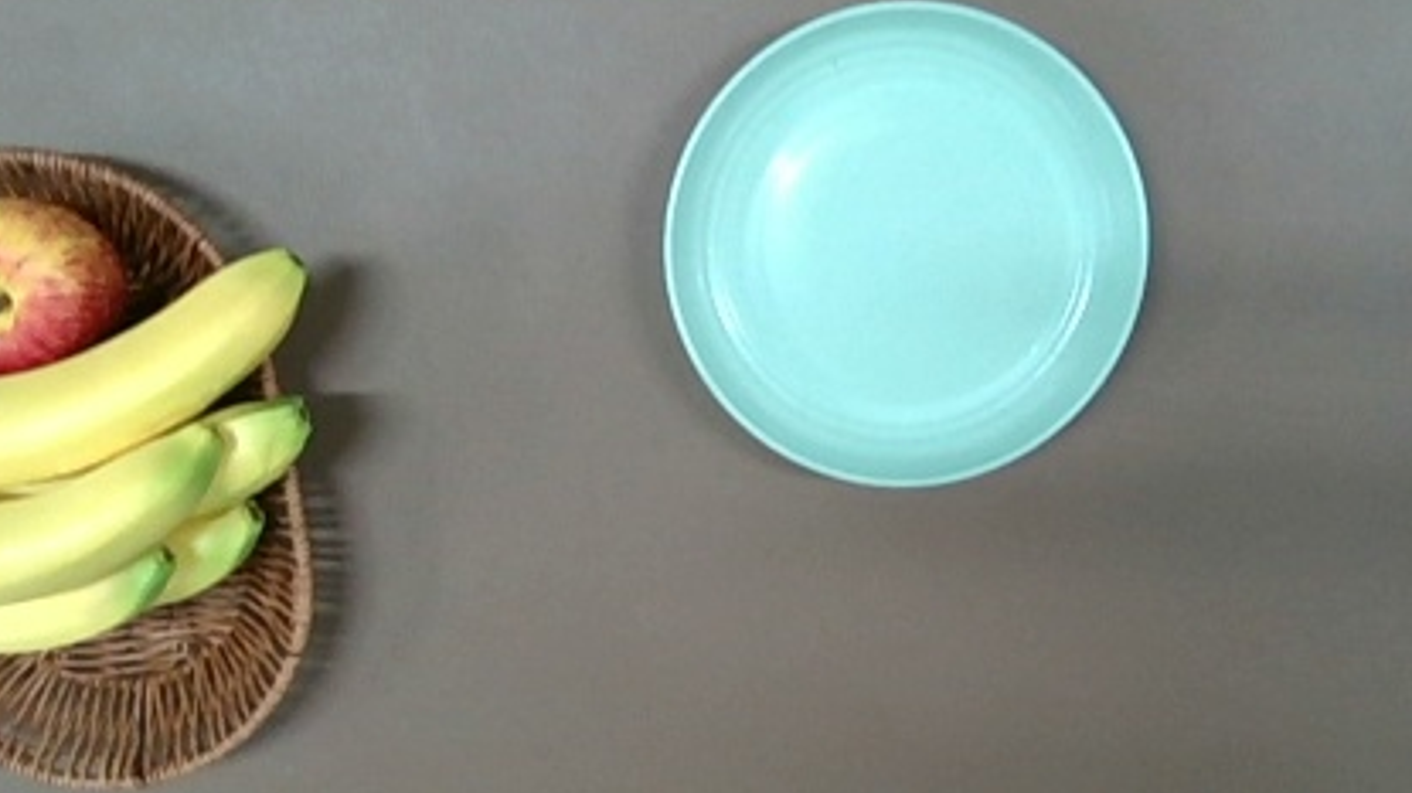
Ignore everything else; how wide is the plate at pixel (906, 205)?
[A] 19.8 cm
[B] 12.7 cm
[A]

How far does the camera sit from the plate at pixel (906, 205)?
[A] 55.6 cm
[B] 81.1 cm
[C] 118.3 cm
[A]

